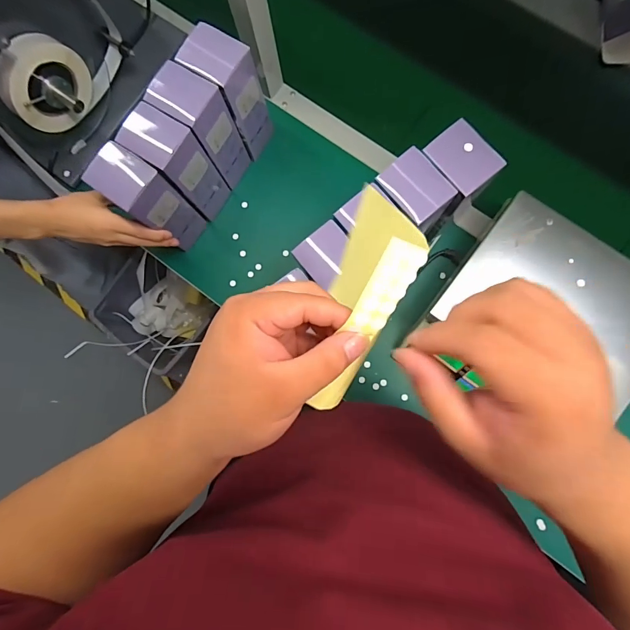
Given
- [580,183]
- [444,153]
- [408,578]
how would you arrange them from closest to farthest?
[408,578] < [444,153] < [580,183]

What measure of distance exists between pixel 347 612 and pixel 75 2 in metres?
0.828

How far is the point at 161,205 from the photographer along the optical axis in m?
0.528

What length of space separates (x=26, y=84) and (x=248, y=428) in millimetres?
645

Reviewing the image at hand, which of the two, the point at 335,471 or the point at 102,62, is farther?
the point at 102,62

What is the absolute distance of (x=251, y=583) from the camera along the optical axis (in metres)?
0.219

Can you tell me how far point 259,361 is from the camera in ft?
0.712

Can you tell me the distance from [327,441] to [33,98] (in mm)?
648

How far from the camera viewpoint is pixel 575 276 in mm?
527

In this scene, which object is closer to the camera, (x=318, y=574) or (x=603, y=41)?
(x=318, y=574)

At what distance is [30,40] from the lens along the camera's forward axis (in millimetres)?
530

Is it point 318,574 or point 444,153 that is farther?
point 444,153

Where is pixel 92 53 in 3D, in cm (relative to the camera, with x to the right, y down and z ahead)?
(-36.5, -43.0, 63.3)

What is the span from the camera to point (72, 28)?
595 mm

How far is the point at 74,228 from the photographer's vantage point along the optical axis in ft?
1.743

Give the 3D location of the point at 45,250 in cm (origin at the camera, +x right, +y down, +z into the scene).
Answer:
(-59.8, -14.4, 85.5)

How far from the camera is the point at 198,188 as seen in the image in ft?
1.899

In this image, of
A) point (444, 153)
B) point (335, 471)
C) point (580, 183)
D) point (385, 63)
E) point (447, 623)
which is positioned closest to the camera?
point (447, 623)

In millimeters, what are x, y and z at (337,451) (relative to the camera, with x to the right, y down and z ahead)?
(19, 113, 320)

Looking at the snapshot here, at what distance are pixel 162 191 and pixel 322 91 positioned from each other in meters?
0.447

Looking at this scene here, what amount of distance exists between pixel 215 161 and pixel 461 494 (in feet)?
1.756

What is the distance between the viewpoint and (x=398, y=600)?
0.222 m

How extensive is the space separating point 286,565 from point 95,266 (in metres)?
0.973
